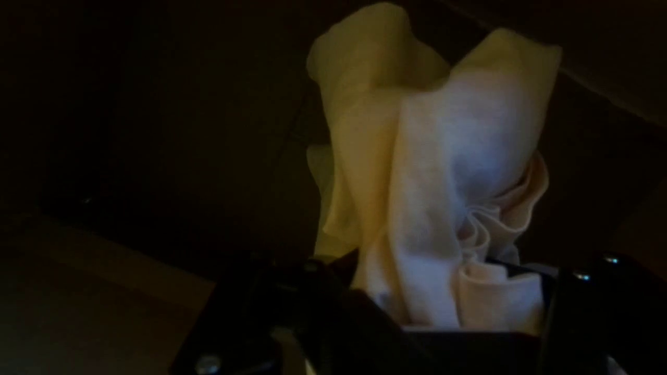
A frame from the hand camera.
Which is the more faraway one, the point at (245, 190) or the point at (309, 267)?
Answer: I'd go with the point at (245, 190).
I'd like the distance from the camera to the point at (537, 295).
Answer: It's 4.1 in away.
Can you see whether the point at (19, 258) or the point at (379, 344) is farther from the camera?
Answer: It would be the point at (19, 258).
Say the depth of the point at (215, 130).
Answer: About 13.6 in from the camera.
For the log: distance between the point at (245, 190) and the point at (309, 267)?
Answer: Best guess: 10.4 in.
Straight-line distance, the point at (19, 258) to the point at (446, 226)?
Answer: Around 13.6 in, point to point.
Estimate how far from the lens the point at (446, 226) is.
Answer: The point at (446, 226) sits about 4.7 in away.
